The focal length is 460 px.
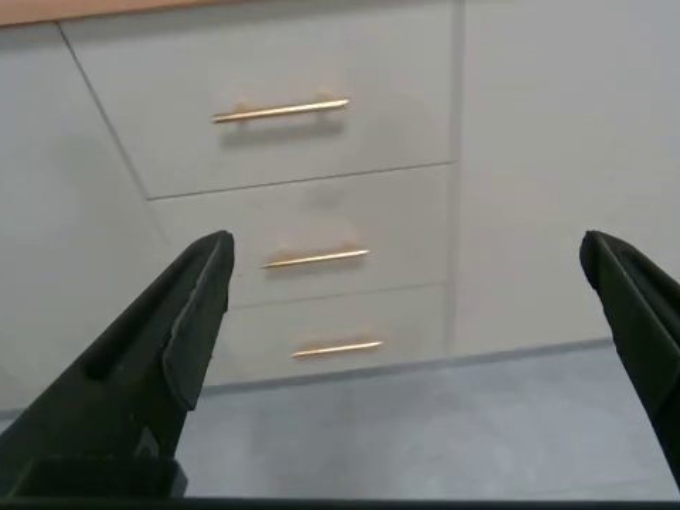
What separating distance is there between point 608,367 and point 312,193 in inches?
30.76

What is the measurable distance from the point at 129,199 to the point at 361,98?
0.340 metres

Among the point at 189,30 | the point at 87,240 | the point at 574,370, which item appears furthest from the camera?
the point at 574,370

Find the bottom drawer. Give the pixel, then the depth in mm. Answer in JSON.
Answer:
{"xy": [393, 325], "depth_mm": 853}

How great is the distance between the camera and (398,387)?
3.306 ft

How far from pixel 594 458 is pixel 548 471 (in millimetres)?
95

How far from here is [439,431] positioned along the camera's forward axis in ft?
3.064

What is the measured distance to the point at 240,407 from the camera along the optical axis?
1.044 m

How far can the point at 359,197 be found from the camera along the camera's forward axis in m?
0.655

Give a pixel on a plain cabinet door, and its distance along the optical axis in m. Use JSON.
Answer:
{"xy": [577, 142], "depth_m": 0.614}

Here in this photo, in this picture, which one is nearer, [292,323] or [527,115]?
[527,115]

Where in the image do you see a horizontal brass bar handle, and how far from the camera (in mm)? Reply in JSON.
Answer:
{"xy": [279, 109], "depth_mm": 555}

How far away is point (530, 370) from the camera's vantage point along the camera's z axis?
988 millimetres

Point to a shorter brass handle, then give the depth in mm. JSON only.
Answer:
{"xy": [315, 258], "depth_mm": 710}

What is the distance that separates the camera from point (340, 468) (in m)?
0.918

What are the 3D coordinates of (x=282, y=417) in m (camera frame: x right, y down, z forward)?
(-0.123, 0.354, 1.010)

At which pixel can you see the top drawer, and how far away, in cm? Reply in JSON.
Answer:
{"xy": [378, 135], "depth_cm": 59.1}

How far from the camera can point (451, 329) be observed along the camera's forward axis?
2.881 feet

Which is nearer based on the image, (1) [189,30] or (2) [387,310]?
(1) [189,30]

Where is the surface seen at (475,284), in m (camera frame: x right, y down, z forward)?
(0.238, 0.052, 0.793)

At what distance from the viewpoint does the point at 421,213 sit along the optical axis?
0.679 meters

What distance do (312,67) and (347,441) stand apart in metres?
0.737
